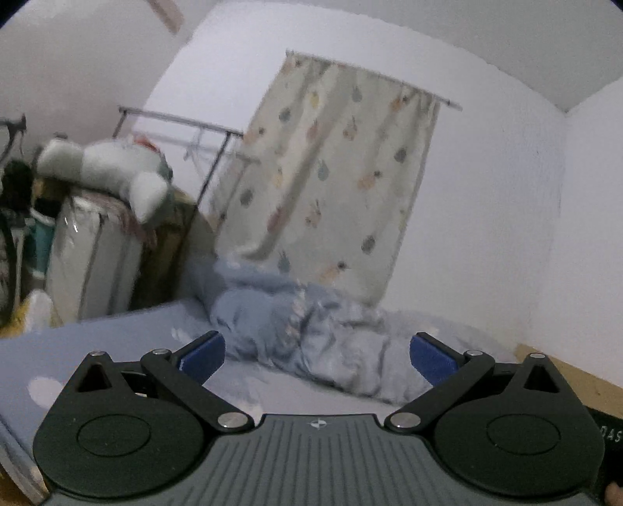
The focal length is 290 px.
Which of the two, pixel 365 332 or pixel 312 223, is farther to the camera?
pixel 312 223

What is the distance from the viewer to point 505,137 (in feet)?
5.032

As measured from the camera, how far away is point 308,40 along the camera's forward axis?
1.636 metres

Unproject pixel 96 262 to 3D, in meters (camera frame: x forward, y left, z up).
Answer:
(0.901, 0.905, 0.021)

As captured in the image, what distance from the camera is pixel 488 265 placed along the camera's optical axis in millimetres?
1531

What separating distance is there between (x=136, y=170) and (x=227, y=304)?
686 mm

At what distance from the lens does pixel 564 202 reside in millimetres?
1451

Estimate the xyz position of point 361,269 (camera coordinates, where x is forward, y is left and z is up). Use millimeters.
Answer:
(1606, -211, -14)

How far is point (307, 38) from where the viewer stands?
1637 mm

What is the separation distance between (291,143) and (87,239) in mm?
1240

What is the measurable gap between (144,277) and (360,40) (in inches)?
83.30

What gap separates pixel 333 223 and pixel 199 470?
5.286 feet

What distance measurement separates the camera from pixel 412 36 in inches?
62.80

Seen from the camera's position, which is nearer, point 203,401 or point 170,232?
point 203,401

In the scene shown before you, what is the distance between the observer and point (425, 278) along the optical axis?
156.4 centimetres

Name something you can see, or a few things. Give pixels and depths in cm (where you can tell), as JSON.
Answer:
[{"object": "pineapple-print curtain", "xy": [334, 187], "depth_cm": 162.7}, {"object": "plush toy", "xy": [116, 171], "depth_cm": 92.3}, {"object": "crumpled blue-grey duvet", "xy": [311, 343], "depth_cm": 110.8}, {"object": "wooden board", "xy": [576, 377]}]

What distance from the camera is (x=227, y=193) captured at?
1.644 meters

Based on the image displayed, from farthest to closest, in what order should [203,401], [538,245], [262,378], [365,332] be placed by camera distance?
[538,245]
[365,332]
[262,378]
[203,401]
